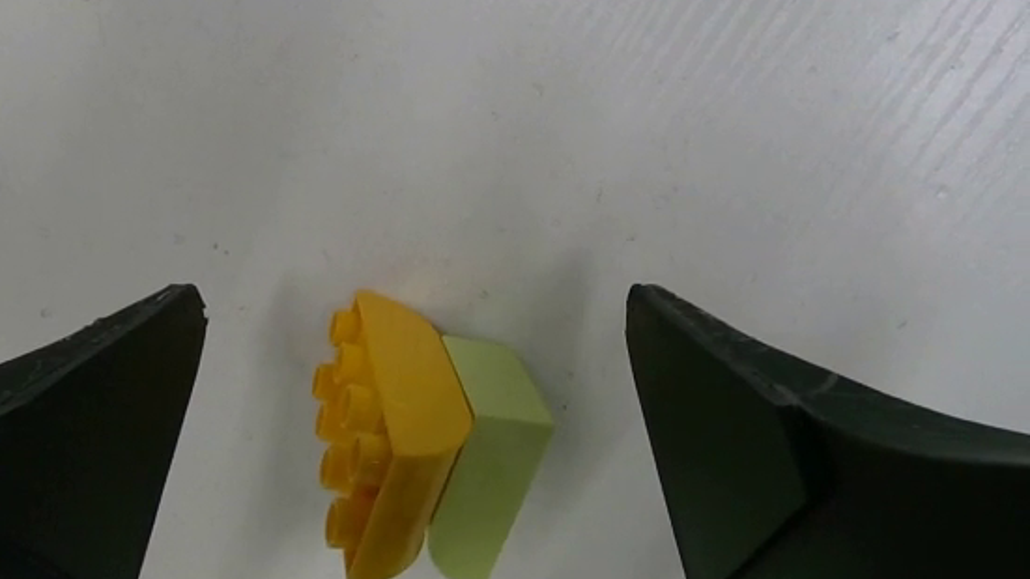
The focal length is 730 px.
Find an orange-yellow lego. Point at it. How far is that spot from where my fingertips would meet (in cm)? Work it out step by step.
Where the fingertips would meet: pixel (408, 301), depth: about 14.9 cm
Orange-yellow lego: pixel (397, 417), depth: about 13.7 cm
Ahead = object depth - fingertip depth = 13.7 - 14.9 = -1.2 cm
Right of the fingertips: about -0.2 cm
Down from the fingertips: about 2.0 cm
Total distance = sqrt(ahead^2 + right^2 + down^2) = sqrt((-1.2)^2 + (-0.2)^2 + 2.0^2) = 2.3 cm
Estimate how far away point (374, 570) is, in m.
0.14
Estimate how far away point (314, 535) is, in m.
0.21
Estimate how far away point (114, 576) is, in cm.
11.3
